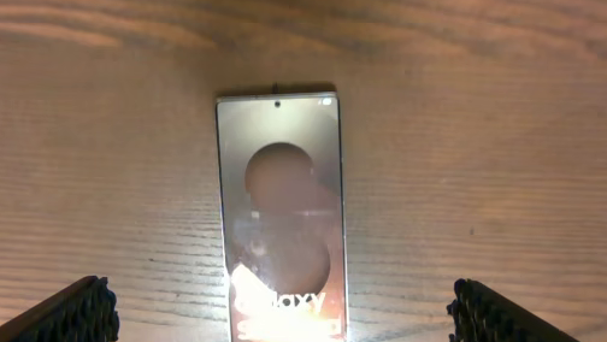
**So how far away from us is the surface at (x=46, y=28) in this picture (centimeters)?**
23.2 centimeters

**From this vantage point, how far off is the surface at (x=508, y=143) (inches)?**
10.5 inches

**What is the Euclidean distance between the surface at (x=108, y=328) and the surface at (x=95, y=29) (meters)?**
0.206 meters

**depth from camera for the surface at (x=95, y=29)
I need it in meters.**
0.234 meters

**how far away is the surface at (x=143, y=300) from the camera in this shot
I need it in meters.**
0.254 meters

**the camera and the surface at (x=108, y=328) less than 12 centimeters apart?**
yes

